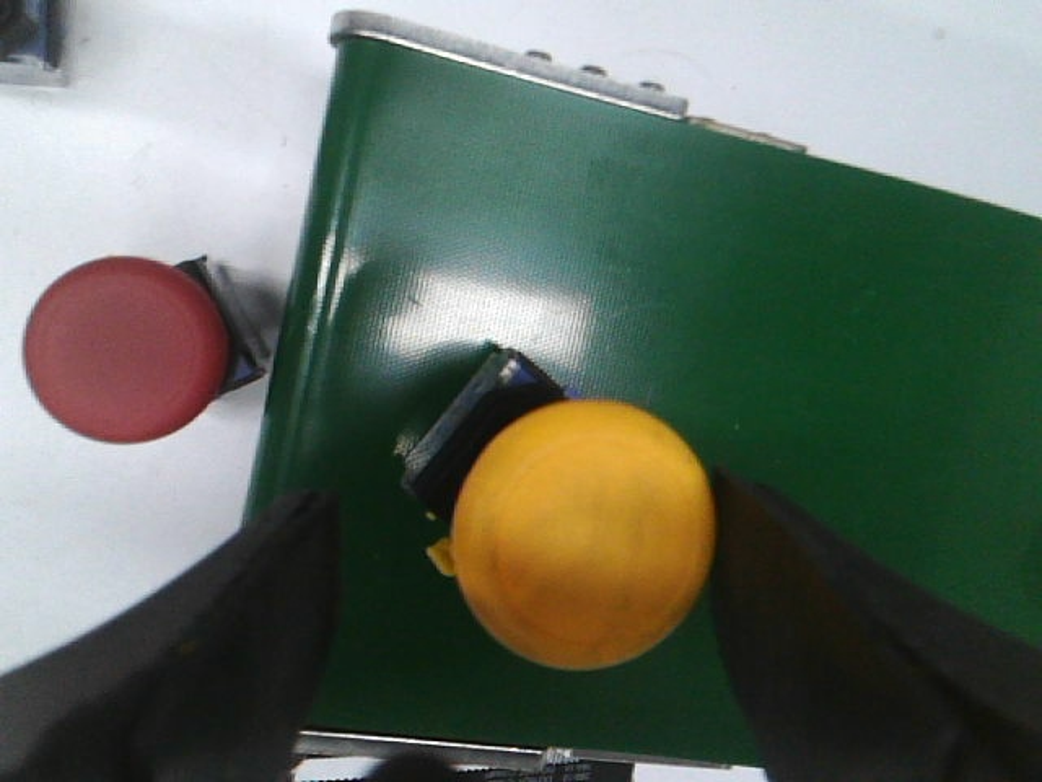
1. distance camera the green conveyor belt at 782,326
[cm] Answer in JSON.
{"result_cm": 20}
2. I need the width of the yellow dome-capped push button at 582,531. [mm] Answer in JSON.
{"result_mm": 43}
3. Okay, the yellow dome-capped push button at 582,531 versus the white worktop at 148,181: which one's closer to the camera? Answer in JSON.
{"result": "yellow dome-capped push button"}
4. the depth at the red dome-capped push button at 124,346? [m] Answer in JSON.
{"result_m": 0.16}
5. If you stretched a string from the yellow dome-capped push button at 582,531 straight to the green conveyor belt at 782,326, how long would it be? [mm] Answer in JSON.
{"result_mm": 98}
